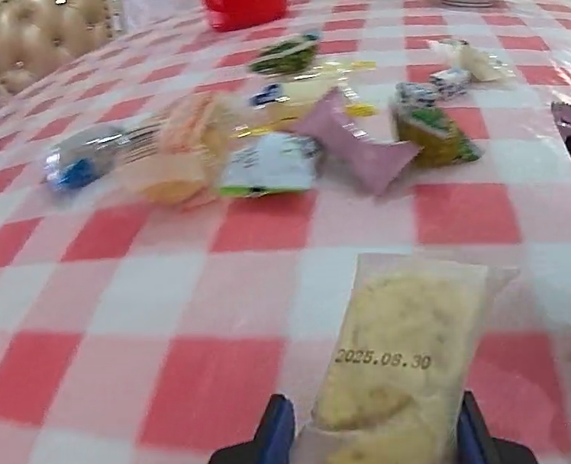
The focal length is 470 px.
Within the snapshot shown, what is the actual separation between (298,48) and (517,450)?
318mm

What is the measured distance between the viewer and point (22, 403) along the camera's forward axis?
198 millimetres

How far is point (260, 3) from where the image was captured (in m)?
0.689

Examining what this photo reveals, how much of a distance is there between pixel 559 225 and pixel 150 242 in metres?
0.234

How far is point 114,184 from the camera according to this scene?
0.355 metres

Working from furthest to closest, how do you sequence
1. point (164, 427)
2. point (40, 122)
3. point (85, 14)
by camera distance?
1. point (85, 14)
2. point (40, 122)
3. point (164, 427)

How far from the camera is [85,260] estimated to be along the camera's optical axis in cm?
28.0

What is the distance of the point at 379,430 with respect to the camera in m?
0.101

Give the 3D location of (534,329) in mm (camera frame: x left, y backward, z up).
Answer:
(-102, -172, -39)

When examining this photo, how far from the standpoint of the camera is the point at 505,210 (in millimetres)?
235

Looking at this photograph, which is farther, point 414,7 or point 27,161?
point 414,7

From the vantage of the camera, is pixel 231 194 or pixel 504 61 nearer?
pixel 231 194

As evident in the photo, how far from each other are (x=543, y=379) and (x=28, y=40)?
1416mm

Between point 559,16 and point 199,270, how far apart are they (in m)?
0.654

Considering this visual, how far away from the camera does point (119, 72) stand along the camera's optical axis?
666 mm

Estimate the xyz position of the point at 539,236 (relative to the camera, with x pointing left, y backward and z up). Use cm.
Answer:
(-12.8, -21.4, 0.0)

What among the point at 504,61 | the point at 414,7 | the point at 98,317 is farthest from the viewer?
the point at 414,7

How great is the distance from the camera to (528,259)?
0.204 m

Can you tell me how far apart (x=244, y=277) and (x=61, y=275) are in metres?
0.129

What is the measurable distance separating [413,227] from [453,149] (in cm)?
6.7

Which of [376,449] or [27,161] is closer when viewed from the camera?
[376,449]

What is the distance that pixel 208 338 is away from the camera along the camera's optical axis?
0.681ft

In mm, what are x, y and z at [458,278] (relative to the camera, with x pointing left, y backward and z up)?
(-49, -128, -13)
